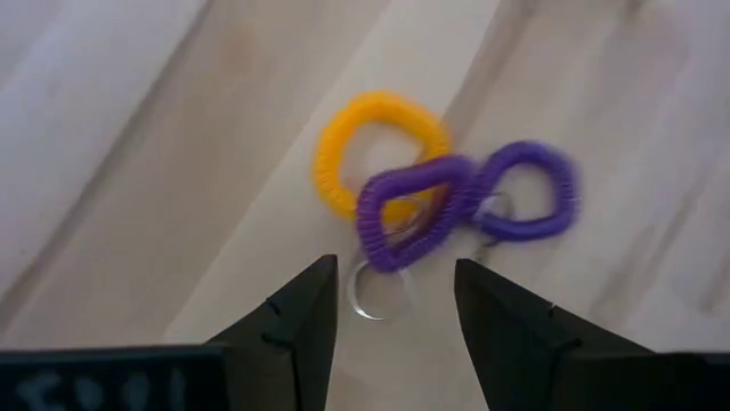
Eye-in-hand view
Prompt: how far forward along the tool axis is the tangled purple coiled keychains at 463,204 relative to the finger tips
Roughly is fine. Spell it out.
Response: five centimetres

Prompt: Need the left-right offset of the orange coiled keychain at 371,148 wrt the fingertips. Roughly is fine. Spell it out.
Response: left by one centimetre

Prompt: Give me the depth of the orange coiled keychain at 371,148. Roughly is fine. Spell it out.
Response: fifteen centimetres

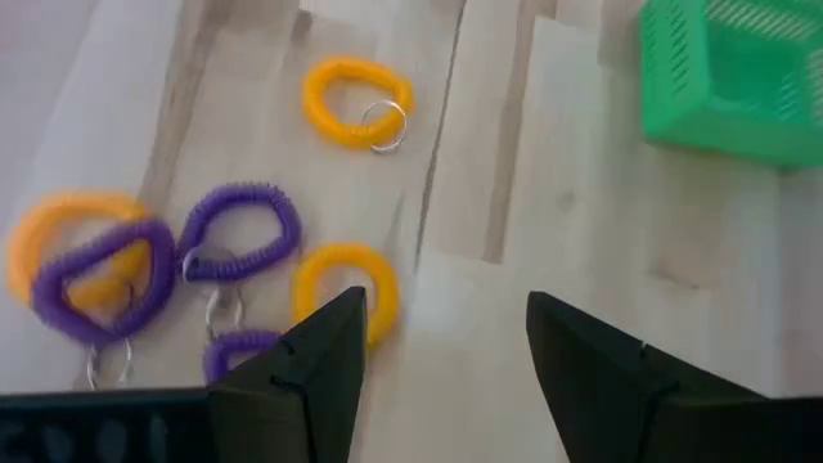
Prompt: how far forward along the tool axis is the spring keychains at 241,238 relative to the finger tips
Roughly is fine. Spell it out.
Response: eight centimetres

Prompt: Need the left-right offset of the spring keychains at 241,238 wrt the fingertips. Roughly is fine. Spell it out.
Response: left by nine centimetres

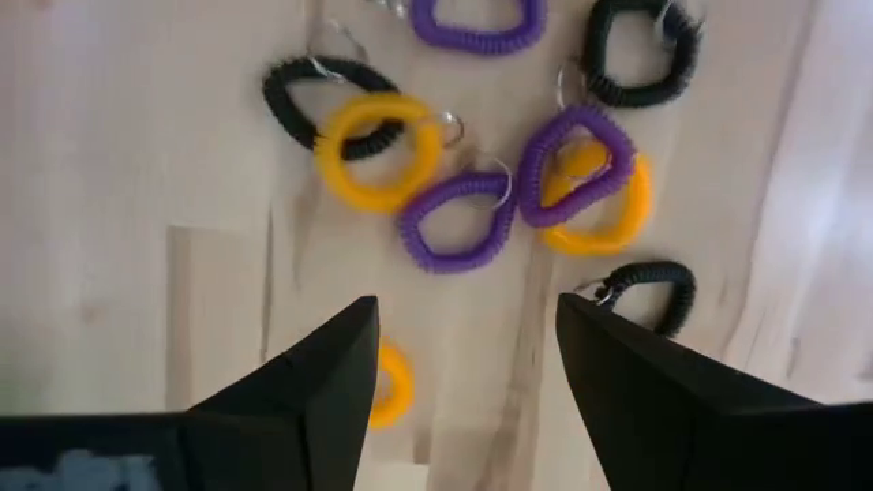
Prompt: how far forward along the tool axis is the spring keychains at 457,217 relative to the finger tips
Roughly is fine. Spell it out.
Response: nine centimetres

